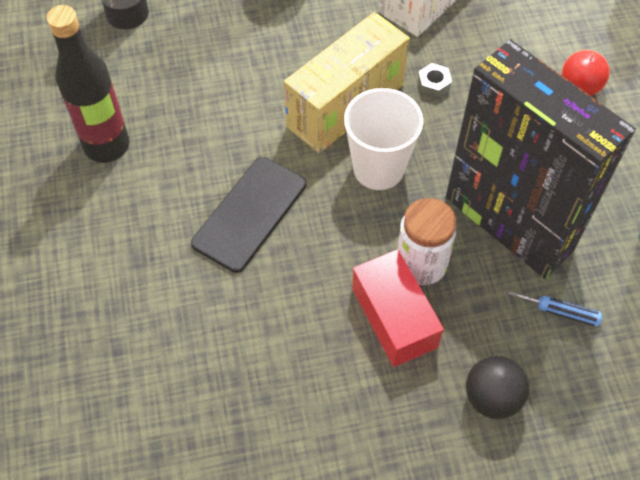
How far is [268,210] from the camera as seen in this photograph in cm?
109.8

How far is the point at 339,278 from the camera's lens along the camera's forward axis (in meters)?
1.062

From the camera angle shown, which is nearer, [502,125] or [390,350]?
[502,125]

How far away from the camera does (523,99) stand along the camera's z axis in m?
0.884

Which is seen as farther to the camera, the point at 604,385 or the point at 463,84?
the point at 463,84

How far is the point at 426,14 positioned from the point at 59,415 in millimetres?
697

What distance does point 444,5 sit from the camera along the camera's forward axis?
1255 mm

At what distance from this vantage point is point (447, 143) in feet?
3.796

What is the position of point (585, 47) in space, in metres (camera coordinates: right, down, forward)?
(0.363, -0.263, 1.236)

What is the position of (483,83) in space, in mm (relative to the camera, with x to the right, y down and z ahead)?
(164, -157, 909)

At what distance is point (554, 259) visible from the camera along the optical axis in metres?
1.017

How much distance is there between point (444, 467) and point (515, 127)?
36.2cm

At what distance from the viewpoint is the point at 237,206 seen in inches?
43.36

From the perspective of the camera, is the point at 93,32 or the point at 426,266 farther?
the point at 93,32

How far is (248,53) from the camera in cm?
123.1

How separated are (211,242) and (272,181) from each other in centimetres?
11.2

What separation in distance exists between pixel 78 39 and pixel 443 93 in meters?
0.476
